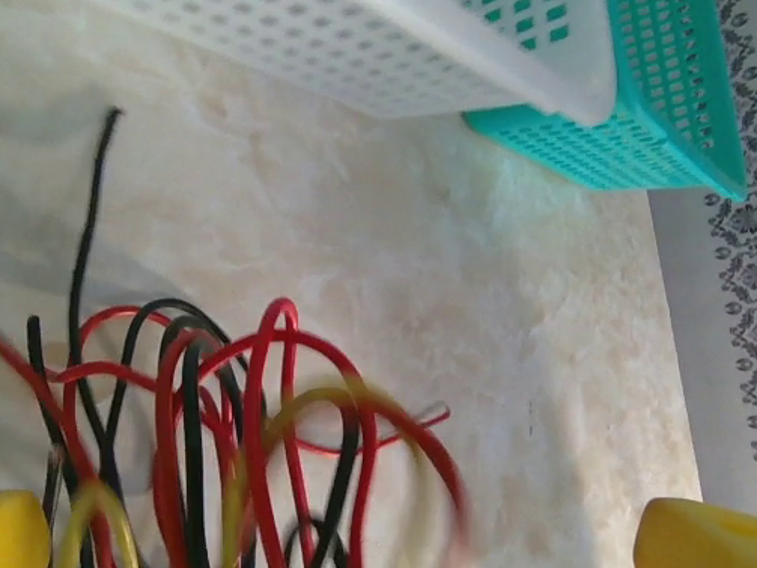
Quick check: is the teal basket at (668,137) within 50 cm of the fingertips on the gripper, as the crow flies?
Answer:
yep
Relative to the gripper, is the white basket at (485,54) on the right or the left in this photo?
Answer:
right
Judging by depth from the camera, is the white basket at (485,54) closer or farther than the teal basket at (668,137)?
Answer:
closer
